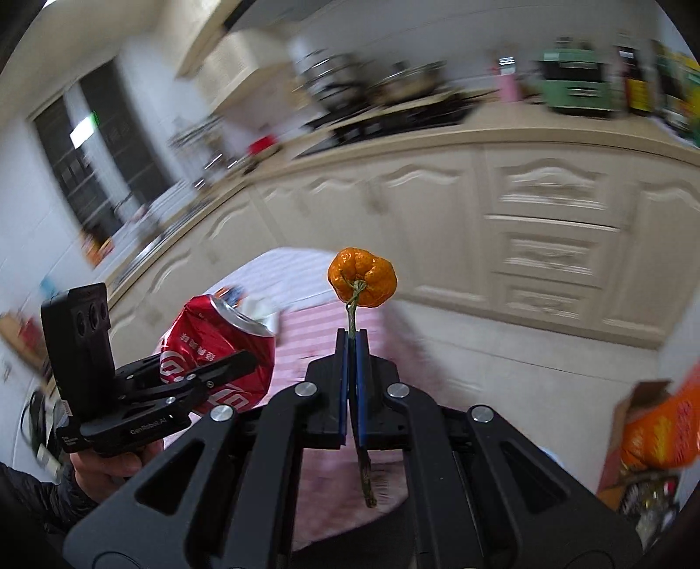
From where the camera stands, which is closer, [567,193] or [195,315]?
[195,315]

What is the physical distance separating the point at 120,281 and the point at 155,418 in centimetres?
146.2

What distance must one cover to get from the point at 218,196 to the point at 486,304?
4.759 ft

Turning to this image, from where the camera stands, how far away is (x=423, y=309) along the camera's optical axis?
1.241 meters

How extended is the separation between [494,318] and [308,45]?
169.9 centimetres

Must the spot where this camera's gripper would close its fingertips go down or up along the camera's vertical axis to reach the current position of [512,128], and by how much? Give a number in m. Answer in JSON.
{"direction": "up", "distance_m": 0.375}

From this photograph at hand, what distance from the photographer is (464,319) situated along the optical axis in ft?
3.608

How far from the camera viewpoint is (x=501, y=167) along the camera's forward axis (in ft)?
1.932

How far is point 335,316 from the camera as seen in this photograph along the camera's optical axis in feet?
1.251

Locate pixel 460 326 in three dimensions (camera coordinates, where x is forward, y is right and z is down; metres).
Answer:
(1.079, 0.464, 0.241)

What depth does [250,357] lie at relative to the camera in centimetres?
17.1

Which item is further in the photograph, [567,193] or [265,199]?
[265,199]

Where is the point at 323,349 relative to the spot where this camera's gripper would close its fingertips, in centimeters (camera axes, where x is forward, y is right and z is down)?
(21.4, -3.9, 6.7)

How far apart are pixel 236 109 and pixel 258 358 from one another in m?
2.196

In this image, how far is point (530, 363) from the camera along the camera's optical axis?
80.8 centimetres

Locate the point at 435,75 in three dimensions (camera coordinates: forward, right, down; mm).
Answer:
(723, 287, -672)

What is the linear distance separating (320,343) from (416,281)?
0.848 m

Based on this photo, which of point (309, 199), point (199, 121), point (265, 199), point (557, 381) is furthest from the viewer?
point (199, 121)

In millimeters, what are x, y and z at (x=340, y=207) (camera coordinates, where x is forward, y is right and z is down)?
(1091, -48, -256)

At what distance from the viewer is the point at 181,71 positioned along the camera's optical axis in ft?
4.065

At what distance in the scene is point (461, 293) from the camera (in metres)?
1.022

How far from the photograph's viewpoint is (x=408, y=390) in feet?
0.265

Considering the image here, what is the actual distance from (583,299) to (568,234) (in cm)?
26.6

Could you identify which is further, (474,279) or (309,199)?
(309,199)

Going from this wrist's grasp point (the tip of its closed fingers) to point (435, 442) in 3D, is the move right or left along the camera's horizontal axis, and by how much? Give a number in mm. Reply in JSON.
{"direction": "right", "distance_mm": 21}

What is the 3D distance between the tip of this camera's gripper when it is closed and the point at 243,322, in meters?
0.101

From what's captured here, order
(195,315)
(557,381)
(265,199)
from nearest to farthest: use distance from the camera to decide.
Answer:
(195,315), (557,381), (265,199)
